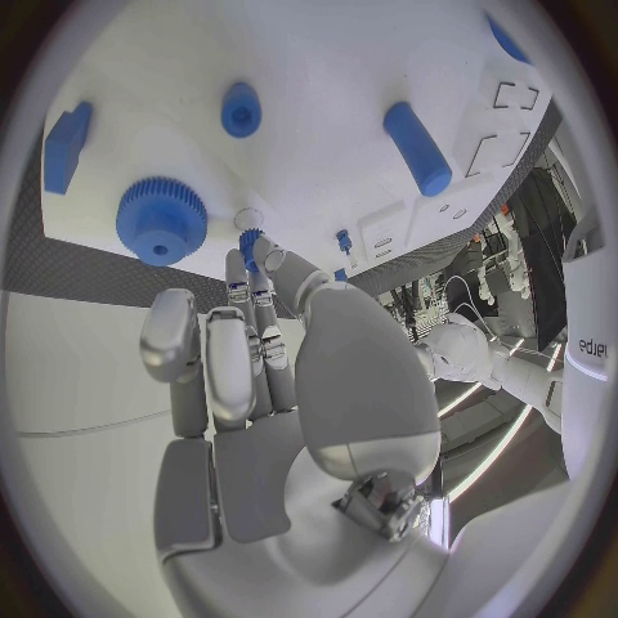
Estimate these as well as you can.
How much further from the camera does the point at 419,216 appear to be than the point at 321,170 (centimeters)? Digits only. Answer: 8.3
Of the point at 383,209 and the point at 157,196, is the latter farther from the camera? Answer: no
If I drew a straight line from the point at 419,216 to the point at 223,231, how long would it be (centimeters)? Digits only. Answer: 21.9
